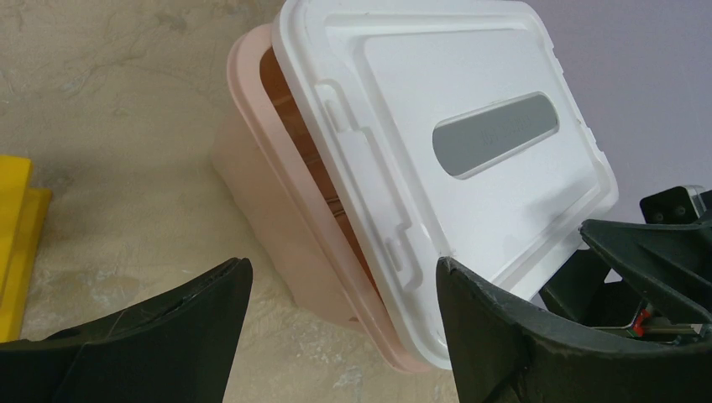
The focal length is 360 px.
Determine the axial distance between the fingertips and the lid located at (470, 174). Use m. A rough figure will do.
about 0.08 m
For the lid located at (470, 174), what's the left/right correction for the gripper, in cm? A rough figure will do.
7 cm right
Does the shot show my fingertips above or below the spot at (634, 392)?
above
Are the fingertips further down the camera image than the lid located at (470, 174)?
yes
